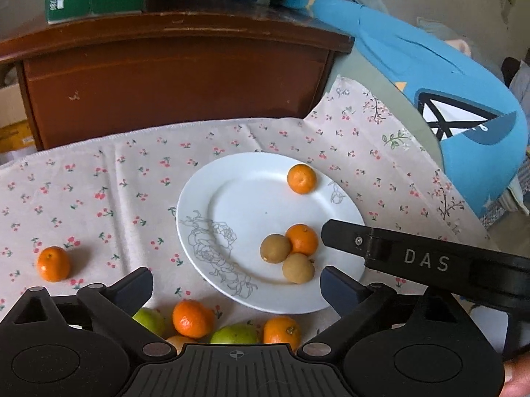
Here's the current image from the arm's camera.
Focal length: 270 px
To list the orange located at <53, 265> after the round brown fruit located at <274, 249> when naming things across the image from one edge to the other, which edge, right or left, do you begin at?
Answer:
Right
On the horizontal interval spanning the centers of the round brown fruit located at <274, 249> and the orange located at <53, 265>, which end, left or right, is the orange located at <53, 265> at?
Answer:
Left
